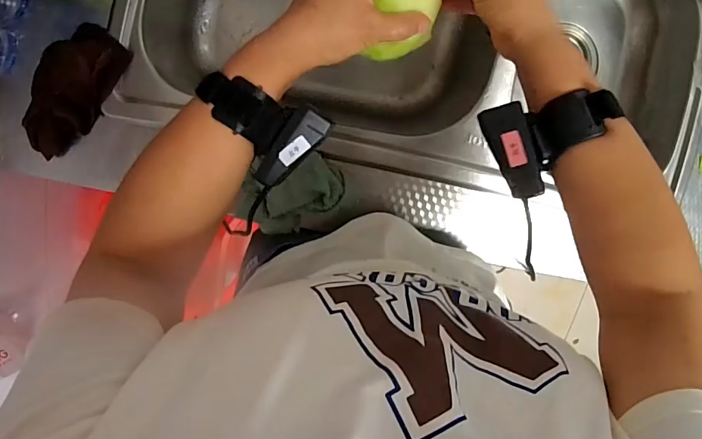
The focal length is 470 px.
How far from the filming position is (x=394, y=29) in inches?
13.34

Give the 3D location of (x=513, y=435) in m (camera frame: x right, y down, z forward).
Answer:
(0.079, 0.107, 0.202)

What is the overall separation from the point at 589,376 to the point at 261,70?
0.30 m

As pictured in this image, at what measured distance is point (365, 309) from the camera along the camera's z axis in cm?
27.8

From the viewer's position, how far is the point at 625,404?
0.743ft

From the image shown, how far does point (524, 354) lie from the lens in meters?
0.25

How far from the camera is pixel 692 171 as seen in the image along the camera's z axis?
1.669 ft

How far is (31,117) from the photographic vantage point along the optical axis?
0.42m

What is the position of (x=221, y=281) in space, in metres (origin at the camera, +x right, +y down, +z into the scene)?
(-0.199, 0.093, 0.690)

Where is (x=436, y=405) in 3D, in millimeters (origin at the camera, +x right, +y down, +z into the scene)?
(41, 92, 214)

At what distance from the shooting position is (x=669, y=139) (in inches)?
22.10

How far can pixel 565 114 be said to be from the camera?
0.946 ft

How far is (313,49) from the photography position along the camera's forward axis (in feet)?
1.06
